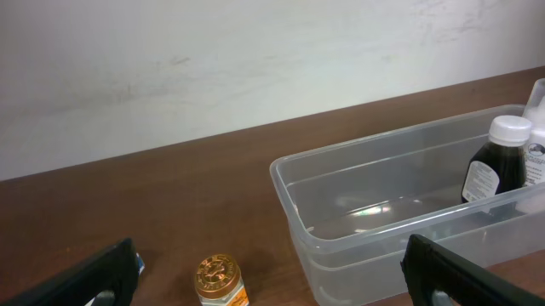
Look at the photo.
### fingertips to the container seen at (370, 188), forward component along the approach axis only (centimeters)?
21.6

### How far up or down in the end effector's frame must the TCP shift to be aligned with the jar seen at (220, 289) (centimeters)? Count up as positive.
-12.8

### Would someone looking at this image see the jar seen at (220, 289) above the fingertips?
no

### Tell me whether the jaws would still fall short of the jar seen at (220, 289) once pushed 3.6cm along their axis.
yes

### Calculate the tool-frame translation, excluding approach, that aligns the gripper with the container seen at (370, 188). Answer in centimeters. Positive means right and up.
(11.9, -11.5)

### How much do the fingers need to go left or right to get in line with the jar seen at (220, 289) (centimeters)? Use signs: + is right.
-4.3

